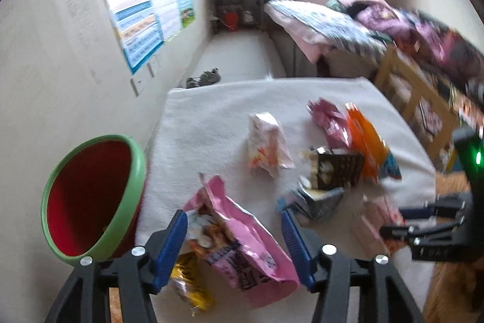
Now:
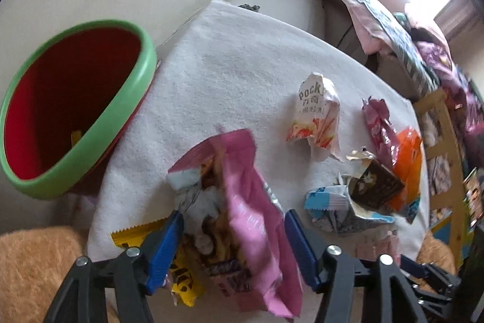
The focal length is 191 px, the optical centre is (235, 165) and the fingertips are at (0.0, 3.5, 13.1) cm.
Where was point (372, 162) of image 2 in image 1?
[319, 154]
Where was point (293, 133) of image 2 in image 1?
[249, 166]
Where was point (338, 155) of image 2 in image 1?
[289, 164]
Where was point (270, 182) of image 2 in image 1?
[244, 205]
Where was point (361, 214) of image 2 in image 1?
[319, 197]
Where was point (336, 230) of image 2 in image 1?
[313, 218]
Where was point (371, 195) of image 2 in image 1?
[339, 178]
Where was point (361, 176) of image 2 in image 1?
[317, 170]
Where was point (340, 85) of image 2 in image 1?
[284, 108]
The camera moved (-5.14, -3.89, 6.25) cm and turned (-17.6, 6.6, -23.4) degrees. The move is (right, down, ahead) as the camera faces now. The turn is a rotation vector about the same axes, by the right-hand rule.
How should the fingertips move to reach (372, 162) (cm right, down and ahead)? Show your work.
Match in image 1: (319, 154)
Lens distortion: too large to triangulate
Depth ≈ 15.7 cm
Right of the camera ≈ 13.9 cm
Down from the camera ≈ -0.3 cm
Offset = (right, down, depth) - fingertips = (13.9, -0.3, 15.7) - (0.0, 3.5, 13.1) = (13.9, -3.8, 2.6) cm
Between the fingers? no
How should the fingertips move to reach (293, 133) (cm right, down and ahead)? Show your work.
Match in image 1: (249, 166)
Lens distortion: small
With the camera's turn undone = (249, 166) rotated by (17.6, -6.6, 23.4) degrees = (238, 108)
Parallax in x = 238 - 293 = -55 px
Pixels from centre = 238 - 235 = 3 px
Depth = (focal length · move right - pixels from centre · move ahead) / parallax = (191 · (-5.14) - 3 · 6.25) / (-55) = (-981.74 - 18.75) / (-55) = -1000.49 / (-55) = 18.2 cm
Right of the camera ≈ 5.8 cm
Down from the camera ≈ -3.2 cm
Offset = (right, down, depth) - fingertips = (5.8, -3.2, 18.2) - (0.0, 3.5, 13.1) = (5.8, -6.7, 5.1) cm
Between the fingers? no
